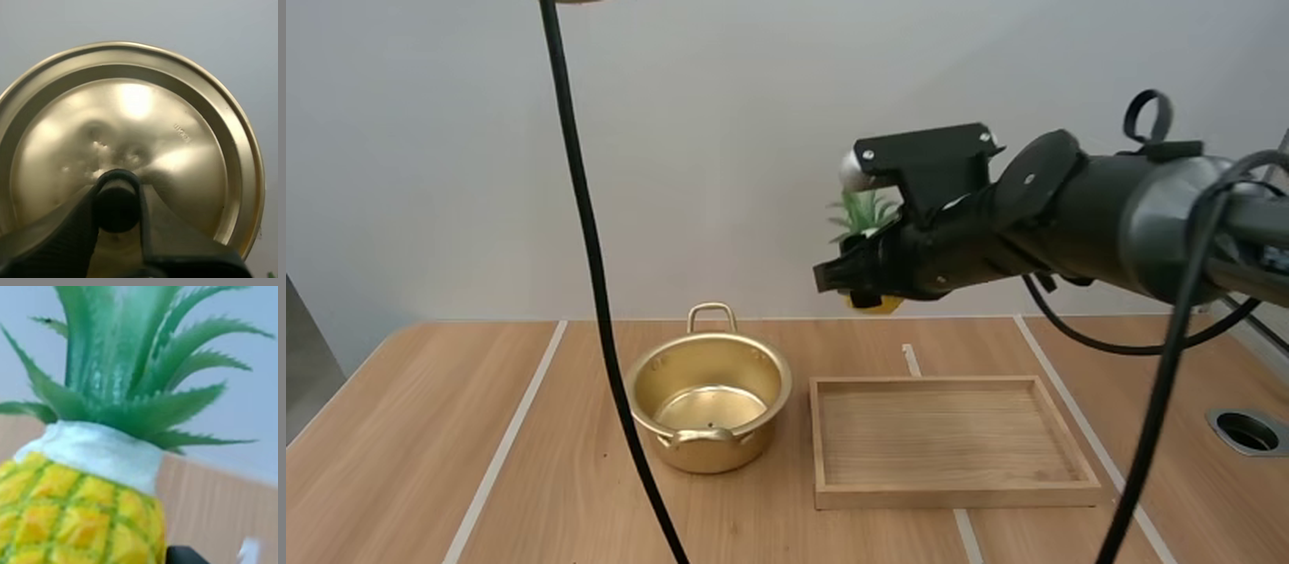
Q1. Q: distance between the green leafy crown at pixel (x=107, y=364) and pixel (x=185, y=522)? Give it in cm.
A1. Best guess: 27.1 centimetres.

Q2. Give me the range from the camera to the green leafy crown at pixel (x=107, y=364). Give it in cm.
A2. 11.3 centimetres from the camera.

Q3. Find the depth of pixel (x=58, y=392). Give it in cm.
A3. It's roughly 11.7 centimetres from the lens.

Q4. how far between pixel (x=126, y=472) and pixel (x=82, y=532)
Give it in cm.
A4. roughly 1.9 centimetres

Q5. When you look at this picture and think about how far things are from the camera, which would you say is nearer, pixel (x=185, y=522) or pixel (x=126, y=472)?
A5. Pixel (x=126, y=472) is nearer the lens.

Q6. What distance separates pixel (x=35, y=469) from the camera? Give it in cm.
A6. Its depth is about 11.1 centimetres.

